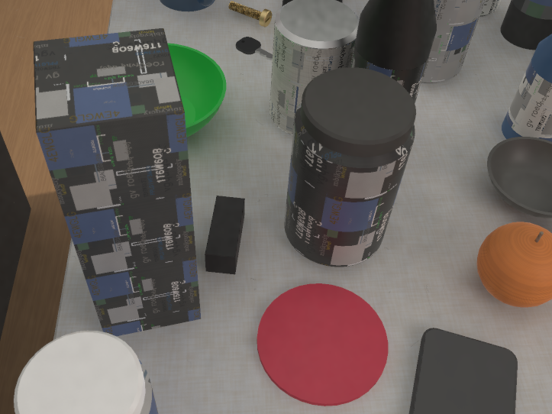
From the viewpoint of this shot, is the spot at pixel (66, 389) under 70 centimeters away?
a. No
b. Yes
b.
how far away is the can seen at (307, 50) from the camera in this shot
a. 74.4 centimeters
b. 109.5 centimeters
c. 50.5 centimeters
c.
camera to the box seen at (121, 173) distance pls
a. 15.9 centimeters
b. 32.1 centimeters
b.
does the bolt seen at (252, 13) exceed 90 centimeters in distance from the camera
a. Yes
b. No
b.
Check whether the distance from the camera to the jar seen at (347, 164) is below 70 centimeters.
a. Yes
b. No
a.
